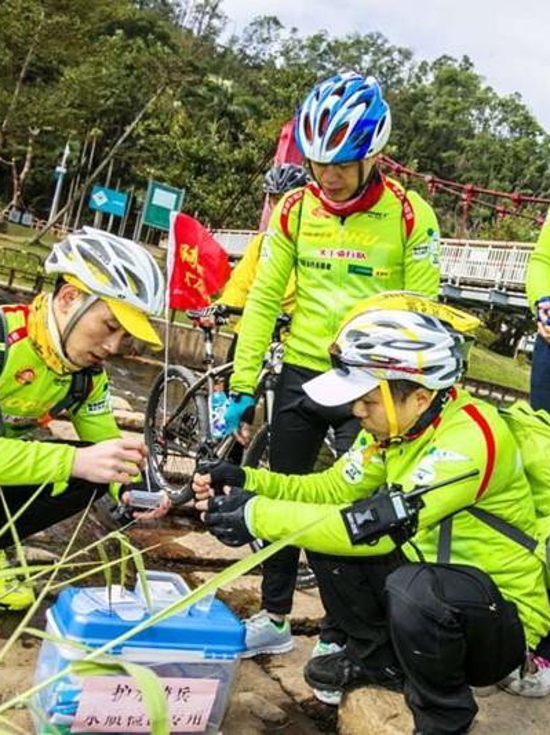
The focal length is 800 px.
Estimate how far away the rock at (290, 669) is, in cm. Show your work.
Edge pixels: (298, 635), (298, 702)
Actual size ~ 25.2 cm
Size in the image = 702 - 635 = 67 px
Distance from the camera = focal length * actual size / size in the image = 800 * 25.2 / 67 = 300.9 cm
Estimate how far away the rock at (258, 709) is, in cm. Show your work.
Edge pixels: (240, 692), (282, 724)
Actual size ~ 17.9 cm
Size in the image = sqrt((282 - 240)**2 + (724 - 692)**2) = 53 px
Distance from the camera = focal length * actual size / size in the image = 800 * 17.9 / 53 = 270.2 cm
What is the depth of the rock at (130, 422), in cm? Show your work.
Edge pixels: (113, 415), (144, 419)
Actual size ~ 25.5 cm
Size in the image = sqrt((144 - 113)**2 + (419 - 415)**2) = 31 px
Distance from the camera = focal length * actual size / size in the image = 800 * 25.5 / 31 = 658.1 cm
